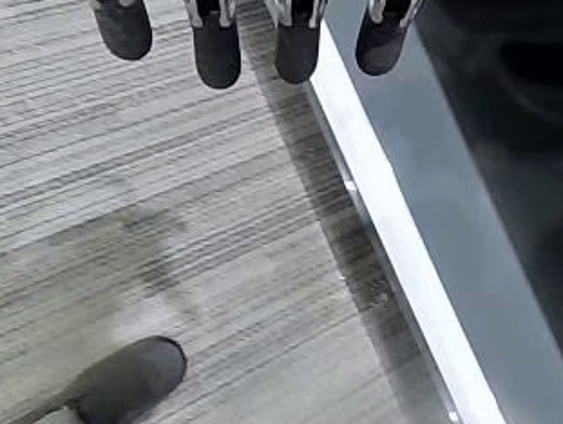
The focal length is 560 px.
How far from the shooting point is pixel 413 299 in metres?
0.455

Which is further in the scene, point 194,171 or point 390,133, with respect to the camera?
point 194,171

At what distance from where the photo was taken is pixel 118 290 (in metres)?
0.521

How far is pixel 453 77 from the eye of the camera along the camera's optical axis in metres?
0.473

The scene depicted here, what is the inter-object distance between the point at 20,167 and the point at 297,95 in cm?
26.8

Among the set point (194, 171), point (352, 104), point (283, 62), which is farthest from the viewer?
point (194, 171)

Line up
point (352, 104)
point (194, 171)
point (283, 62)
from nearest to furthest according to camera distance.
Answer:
point (283, 62) → point (352, 104) → point (194, 171)

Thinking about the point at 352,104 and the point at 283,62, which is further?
the point at 352,104

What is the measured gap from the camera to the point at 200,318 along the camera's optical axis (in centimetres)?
53.6

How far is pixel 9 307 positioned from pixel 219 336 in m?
0.182

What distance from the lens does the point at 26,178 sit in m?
0.508

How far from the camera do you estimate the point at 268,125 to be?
56.5 cm

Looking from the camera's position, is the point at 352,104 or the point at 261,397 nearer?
the point at 352,104

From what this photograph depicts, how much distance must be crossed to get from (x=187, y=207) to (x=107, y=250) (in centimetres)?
8.0

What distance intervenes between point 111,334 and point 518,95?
19.52 inches

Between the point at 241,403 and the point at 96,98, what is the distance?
31.3 cm

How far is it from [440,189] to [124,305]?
0.972 ft

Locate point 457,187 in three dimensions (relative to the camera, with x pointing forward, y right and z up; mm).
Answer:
(468, 146, 21)

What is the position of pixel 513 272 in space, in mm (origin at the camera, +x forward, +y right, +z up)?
(470, 192, -49)

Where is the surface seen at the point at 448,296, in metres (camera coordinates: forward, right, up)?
(0.462, 0.135, -0.067)

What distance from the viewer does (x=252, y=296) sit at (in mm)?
549

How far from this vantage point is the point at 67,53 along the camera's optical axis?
20.69 inches

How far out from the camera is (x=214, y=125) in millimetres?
552
